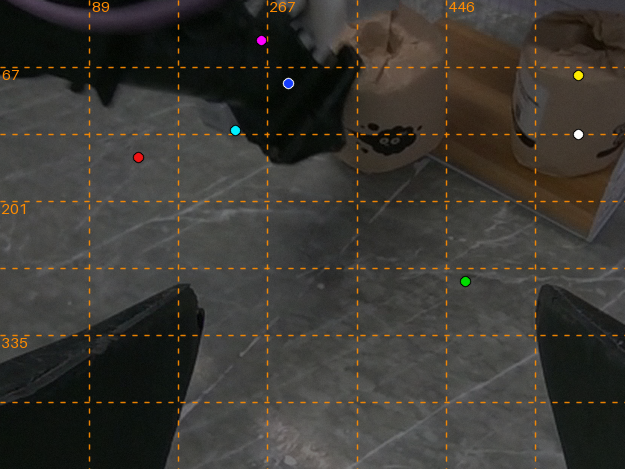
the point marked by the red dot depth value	62.0 cm
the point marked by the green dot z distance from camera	48.7 cm
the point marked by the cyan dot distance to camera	62.4 cm
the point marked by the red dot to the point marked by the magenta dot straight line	28.2 cm
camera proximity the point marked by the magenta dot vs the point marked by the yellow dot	the point marked by the magenta dot
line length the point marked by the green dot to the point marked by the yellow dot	18.8 cm
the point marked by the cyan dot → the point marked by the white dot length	33.5 cm
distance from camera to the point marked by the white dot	48.0 cm
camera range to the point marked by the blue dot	40.0 cm
